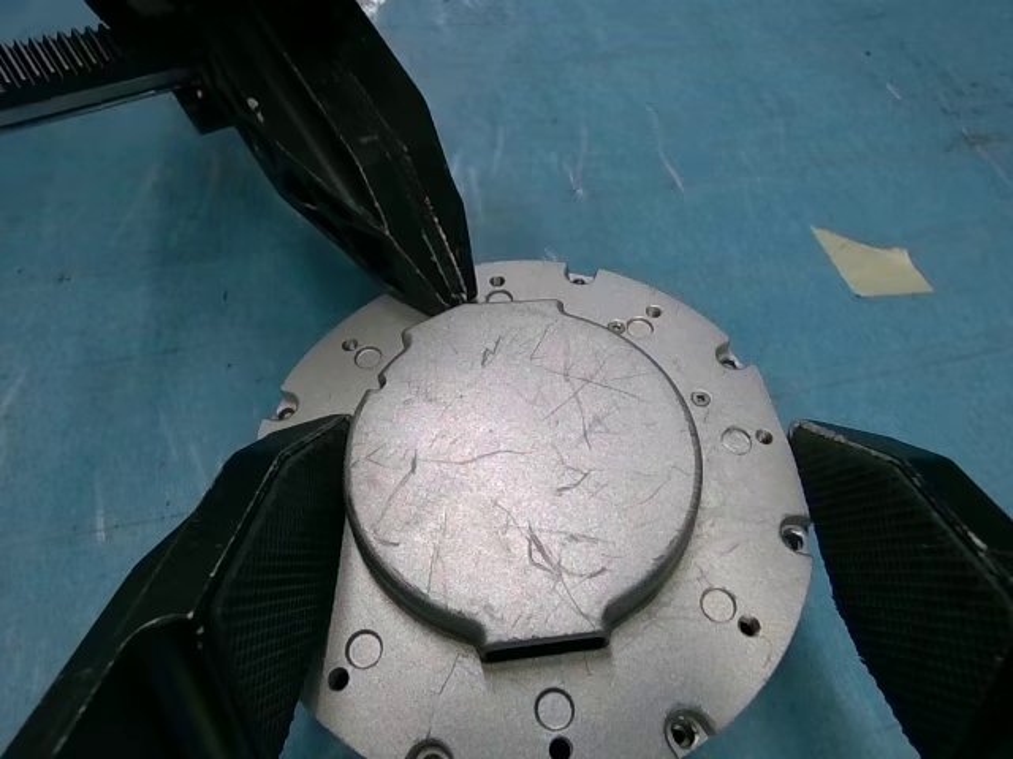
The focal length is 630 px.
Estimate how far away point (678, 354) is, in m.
0.107
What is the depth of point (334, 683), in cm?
7.9
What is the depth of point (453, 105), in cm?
21.2
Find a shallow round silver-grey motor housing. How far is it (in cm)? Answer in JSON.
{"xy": [575, 576], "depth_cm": 7.9}
